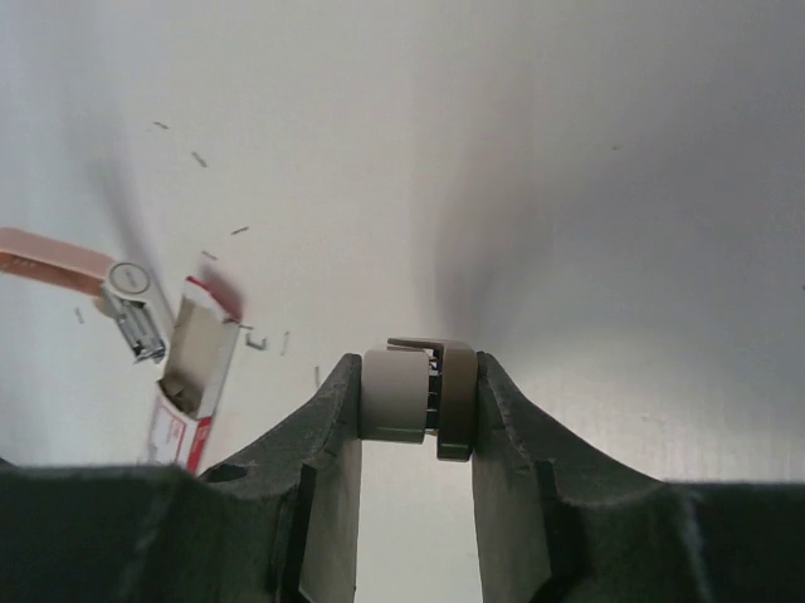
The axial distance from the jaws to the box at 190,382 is 7.1 centimetres.
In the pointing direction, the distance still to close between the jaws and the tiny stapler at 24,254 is 11.4 centimetres.
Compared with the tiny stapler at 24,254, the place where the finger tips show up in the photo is lower.
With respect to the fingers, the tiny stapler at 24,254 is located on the left.
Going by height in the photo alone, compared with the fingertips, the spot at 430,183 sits higher.
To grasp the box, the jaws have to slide left.
